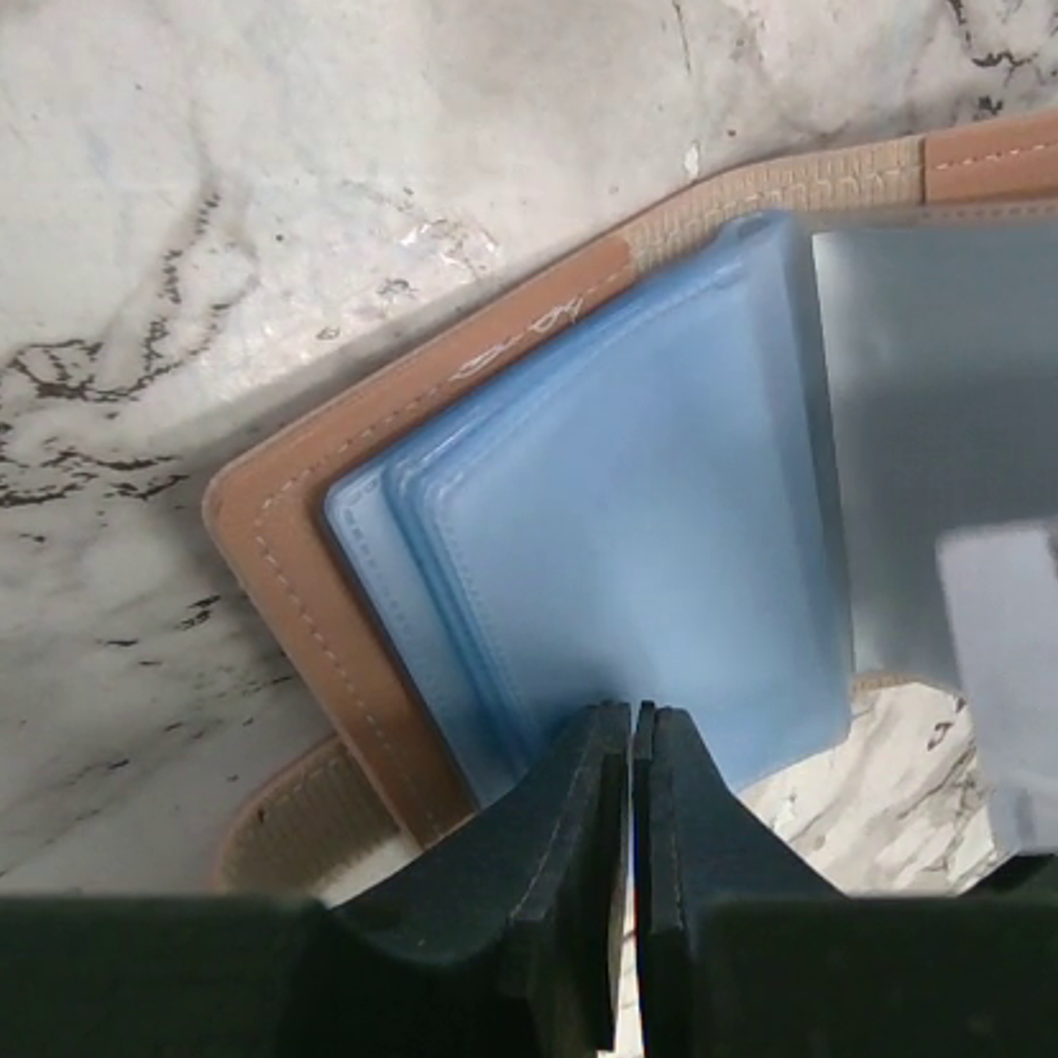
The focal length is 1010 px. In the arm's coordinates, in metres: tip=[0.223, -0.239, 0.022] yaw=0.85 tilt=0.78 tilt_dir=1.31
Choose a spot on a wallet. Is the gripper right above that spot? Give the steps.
Wallet: at (939, 379)
Going straight down, the gripper lands at: (632, 729)
Error right in the picture ≈ 0.047 m
Error up in the picture ≈ 0.047 m
Picture right, in the arm's axes = (cos(yaw), sin(yaw)) = (cos(0.85), sin(0.85)) = (0.660, 0.751)
Picture up, in the arm's axes = (-sin(yaw), cos(yaw)) = (-0.751, 0.660)
Move = error right * picture right + error up * picture up = 0.047 * (0.660, 0.751) + 0.047 * (-0.751, 0.660) = (-0.004, 0.066) m
Goal = tip + move = (0.223, -0.239) + (-0.004, 0.066) = (0.219, -0.173) m
Length of the move = sqrt((-0.004)^2 + 0.066^2) = 0.066 m
Lined up (within 0.02 m)? 0.066 >= 0.02, so no
